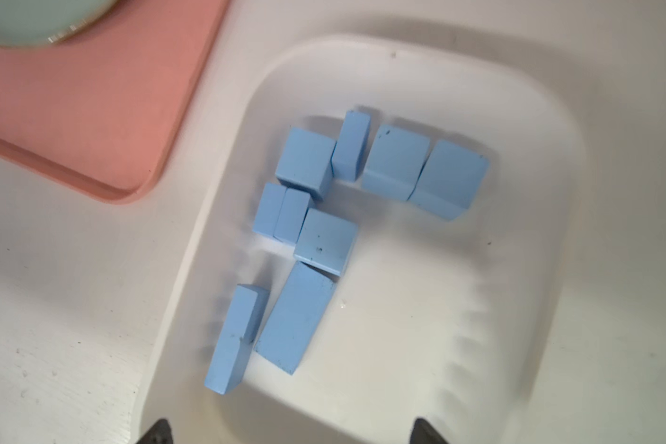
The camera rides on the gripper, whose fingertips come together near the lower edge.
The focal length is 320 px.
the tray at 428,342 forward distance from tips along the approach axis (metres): 0.091
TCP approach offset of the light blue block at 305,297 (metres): 0.104
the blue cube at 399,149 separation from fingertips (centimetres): 15.0
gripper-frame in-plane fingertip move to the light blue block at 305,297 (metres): 0.007 right, 0.024 down
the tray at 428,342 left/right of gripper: right
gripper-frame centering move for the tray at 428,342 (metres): 0.083 right, 0.046 down
